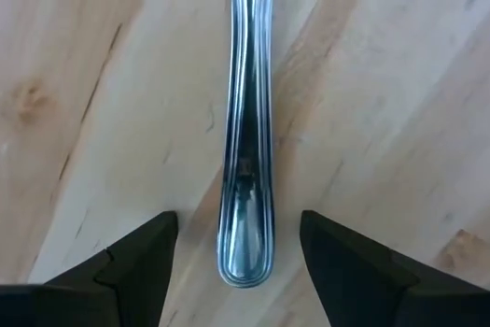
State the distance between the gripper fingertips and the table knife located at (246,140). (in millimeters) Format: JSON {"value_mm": 34}
